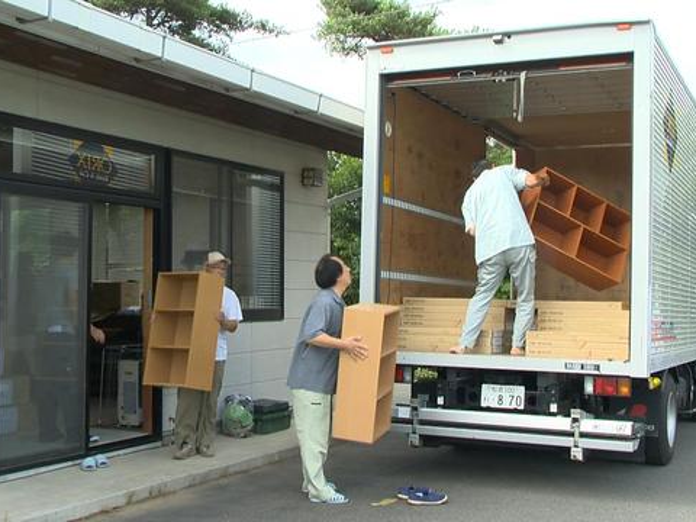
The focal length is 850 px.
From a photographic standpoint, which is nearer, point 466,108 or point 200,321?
point 200,321

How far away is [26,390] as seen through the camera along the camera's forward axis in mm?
6434

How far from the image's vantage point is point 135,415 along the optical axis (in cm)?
797

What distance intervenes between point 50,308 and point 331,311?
2.32m

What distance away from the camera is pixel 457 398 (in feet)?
21.3

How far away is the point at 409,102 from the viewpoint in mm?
7438

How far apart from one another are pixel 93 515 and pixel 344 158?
14.1 metres

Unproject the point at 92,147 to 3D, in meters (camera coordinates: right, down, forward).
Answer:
(-2.09, -0.93, 7.06)

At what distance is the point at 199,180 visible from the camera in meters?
8.34

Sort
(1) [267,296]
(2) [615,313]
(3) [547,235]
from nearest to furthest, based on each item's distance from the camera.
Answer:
(2) [615,313] < (3) [547,235] < (1) [267,296]

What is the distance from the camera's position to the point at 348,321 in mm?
5754

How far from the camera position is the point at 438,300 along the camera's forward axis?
23.0ft

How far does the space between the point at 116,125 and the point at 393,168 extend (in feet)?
7.79

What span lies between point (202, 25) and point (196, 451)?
14282 mm

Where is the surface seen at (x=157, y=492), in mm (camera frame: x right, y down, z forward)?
(-1379, 1675, 6232)

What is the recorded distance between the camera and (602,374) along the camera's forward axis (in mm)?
5848

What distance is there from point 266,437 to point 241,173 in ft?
8.82

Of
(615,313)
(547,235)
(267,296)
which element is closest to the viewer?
(615,313)

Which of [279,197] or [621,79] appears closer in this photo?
[621,79]

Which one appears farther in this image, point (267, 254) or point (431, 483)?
point (267, 254)

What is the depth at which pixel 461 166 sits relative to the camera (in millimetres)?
8782

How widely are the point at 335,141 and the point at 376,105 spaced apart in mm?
2989

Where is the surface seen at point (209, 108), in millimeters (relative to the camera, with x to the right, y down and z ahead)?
(-1279, -1415, 7940)
